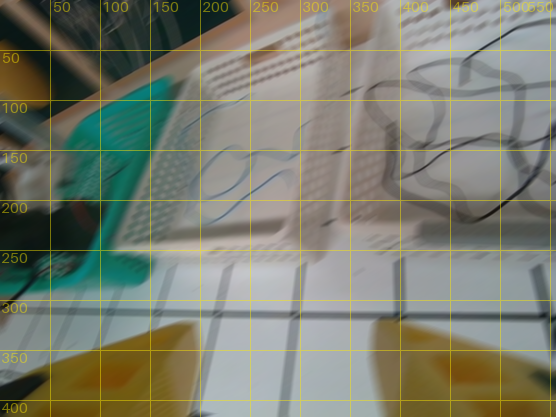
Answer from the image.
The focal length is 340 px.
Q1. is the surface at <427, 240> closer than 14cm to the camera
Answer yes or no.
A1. no

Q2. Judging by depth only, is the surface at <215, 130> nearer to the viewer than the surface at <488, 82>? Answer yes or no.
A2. no

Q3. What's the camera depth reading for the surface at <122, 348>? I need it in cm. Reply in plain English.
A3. Seen from the camera, the surface at <122, 348> lies at a depth of 7.4cm.

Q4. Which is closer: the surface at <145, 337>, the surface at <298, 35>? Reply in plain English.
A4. Comparing the surface at <145, 337> and the surface at <298, 35>, the smaller distance from the camera belongs to the surface at <145, 337>.

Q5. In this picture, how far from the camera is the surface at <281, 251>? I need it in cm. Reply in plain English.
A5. From the lens, the surface at <281, 251> is about 32.8cm away.

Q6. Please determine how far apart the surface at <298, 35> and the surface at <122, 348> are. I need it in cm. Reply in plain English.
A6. Measured point to point, the surface at <298, 35> and the surface at <122, 348> are 48.8cm apart.

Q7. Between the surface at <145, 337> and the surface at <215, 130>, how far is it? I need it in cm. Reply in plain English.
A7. The surface at <145, 337> lies at a distance from the surface at <215, 130> of about 53.6cm.

